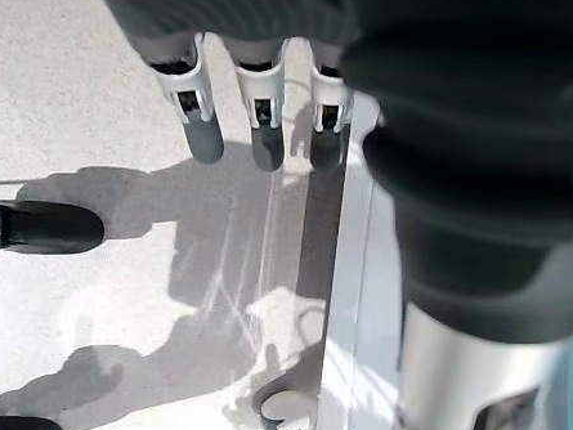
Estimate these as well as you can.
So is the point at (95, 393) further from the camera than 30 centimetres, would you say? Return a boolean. true
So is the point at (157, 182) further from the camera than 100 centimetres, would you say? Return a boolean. false
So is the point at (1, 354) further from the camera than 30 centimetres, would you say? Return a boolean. true
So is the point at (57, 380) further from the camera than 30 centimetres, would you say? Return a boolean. true
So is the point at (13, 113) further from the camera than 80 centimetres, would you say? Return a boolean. false
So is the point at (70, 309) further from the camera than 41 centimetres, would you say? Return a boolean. true
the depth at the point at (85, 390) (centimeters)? 57.0 centimetres
